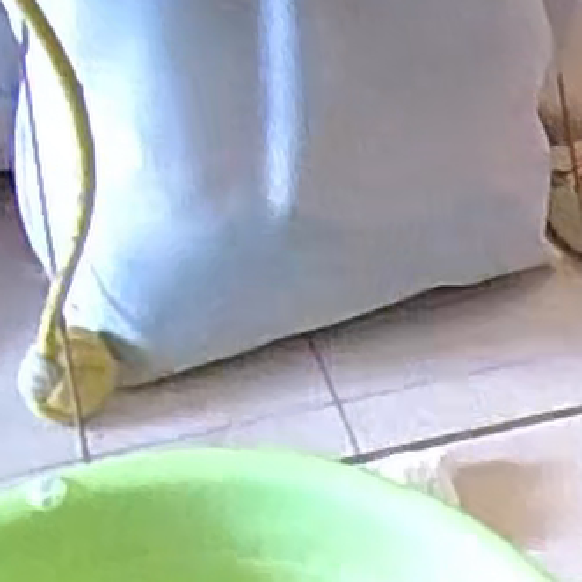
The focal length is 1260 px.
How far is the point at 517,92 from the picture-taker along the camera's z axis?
0.76m

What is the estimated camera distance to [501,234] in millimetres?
822

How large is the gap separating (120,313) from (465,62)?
0.26m

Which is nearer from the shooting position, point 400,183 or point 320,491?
point 320,491

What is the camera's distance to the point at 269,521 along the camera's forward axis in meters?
0.59

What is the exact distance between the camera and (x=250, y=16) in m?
0.66

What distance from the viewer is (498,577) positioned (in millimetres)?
566

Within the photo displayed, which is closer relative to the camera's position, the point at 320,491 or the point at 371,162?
the point at 320,491

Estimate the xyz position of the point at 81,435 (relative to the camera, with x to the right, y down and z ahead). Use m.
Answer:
(-0.127, 0.086, 0.803)

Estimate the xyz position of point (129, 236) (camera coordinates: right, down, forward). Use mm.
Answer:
(-96, -33, 764)

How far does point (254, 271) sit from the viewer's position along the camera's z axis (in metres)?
0.75

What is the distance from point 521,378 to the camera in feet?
2.74

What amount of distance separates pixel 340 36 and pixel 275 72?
0.04m

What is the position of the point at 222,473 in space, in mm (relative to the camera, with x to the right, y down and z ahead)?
(-30, 80, 583)

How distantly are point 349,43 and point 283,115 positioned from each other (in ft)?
0.17

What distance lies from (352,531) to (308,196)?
21.1 centimetres

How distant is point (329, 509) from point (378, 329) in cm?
29.5

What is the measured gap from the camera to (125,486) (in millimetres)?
579

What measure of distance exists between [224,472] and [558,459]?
0.28m

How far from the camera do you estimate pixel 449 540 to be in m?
0.57
